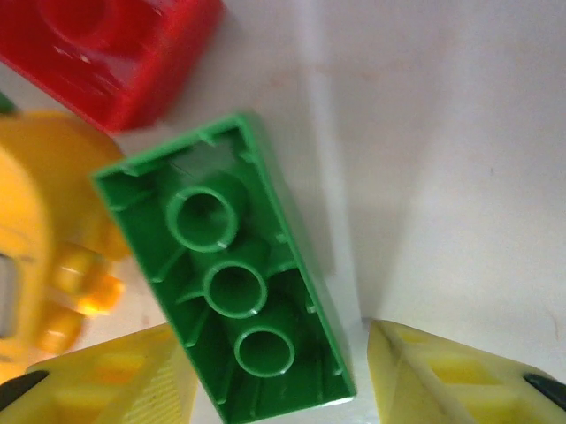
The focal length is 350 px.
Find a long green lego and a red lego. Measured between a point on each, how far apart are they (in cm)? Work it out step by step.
Long green lego: pixel (193, 203), depth ~ 6.8 cm
Red lego: pixel (115, 59), depth ~ 6.2 cm
Offset in the image plane ~ 2.9 cm
Depth offset = 6.8 - 6.2 = 0.6 cm
Straight-line distance = sqrt(offset in the image plane**2 + depth offset**2) = sqrt(2.9**2 + 0.6**2) = 3.0 cm
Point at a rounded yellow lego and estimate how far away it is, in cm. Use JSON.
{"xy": [62, 243], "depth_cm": 6.6}
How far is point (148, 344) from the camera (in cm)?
7.5
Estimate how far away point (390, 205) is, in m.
0.086
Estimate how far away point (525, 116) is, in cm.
7.8
